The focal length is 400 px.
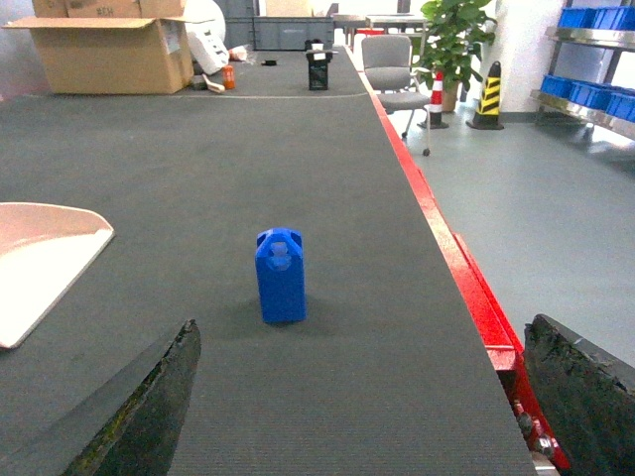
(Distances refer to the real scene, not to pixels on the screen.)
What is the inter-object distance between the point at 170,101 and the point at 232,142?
0.574m

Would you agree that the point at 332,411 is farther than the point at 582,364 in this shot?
Yes

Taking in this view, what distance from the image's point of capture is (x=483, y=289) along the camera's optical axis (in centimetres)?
45.9

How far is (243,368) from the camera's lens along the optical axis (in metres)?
0.366

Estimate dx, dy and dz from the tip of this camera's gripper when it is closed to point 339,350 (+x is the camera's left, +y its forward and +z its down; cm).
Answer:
(-0.7, 28.2, 7.9)

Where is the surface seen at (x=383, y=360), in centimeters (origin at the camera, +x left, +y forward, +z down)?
(-5.6, 37.3, 10.9)

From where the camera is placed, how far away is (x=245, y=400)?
0.338 meters

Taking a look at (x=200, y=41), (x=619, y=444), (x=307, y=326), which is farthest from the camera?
(x=200, y=41)

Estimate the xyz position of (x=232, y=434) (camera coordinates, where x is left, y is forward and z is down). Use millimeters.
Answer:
(72, 312, 151)

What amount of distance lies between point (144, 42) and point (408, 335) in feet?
4.858

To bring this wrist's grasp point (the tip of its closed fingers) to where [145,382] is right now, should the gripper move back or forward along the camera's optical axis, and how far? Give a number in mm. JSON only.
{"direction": "back", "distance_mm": 26}

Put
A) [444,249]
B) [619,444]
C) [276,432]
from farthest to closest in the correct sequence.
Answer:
[444,249], [276,432], [619,444]

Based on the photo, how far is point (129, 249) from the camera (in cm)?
55.1

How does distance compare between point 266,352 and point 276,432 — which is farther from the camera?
point 266,352

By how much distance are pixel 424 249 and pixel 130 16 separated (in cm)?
141.5

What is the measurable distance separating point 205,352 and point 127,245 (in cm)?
26.1

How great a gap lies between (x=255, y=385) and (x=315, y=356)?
0.202ft

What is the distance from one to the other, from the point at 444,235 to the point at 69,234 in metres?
0.544

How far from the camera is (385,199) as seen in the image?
69.3 centimetres

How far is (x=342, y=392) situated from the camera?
0.344 m

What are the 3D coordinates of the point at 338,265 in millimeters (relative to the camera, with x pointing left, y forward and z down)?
(-19, 512, 26)

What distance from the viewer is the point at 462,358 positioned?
1.226ft

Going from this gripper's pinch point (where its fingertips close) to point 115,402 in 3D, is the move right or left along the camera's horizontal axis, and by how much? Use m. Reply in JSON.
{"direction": "left", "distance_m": 0.046}

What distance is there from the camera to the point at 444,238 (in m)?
0.571

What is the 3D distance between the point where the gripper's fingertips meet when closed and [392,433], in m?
0.249

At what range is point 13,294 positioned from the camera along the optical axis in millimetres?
457
